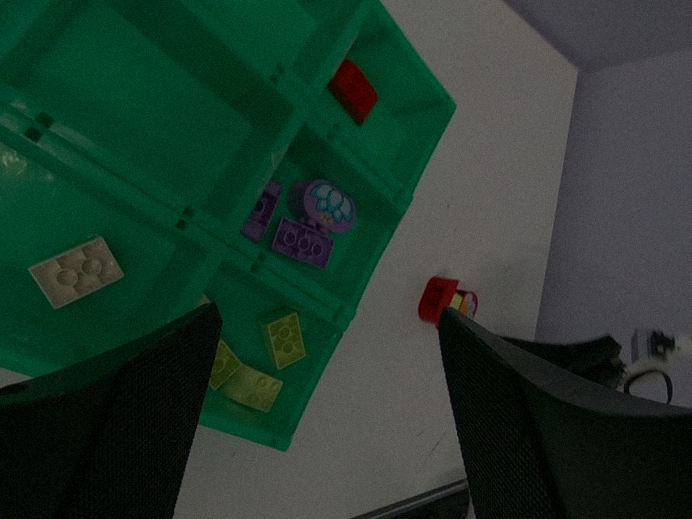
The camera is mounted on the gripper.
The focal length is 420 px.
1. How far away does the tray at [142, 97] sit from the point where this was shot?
Roughly 31.4 cm
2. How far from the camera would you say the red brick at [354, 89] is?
Roughly 41.1 cm
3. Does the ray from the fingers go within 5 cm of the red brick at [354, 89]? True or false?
False
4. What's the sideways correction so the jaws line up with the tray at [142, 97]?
14.8 cm left
